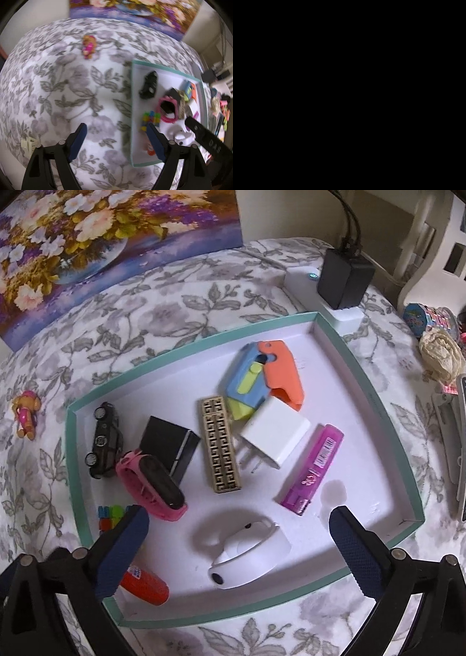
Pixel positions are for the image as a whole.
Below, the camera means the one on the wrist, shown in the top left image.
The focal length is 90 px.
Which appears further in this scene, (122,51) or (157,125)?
(122,51)

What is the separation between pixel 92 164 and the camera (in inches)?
6.09

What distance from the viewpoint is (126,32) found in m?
0.262

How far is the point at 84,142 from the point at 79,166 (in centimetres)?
6.4

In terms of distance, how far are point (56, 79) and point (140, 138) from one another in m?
0.250

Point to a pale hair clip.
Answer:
(29, 144)

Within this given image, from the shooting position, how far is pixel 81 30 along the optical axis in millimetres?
247

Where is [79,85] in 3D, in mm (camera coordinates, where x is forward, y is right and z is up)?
(195, -86, 35)

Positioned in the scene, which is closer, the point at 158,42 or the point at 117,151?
the point at 117,151

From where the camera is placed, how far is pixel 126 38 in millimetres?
248

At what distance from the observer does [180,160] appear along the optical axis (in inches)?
6.77

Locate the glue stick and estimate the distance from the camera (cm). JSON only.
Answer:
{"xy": [151, 150], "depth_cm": 16.0}

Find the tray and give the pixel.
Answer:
(131, 102)

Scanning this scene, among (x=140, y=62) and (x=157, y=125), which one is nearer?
(x=157, y=125)

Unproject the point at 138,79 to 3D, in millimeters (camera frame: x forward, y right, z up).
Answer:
(212, 55, 52)

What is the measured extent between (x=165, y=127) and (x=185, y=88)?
0.136 meters

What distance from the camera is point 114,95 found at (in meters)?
0.199

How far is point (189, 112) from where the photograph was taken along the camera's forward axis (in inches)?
7.41

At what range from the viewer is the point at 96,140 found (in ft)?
0.559

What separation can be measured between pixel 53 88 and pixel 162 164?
0.343m
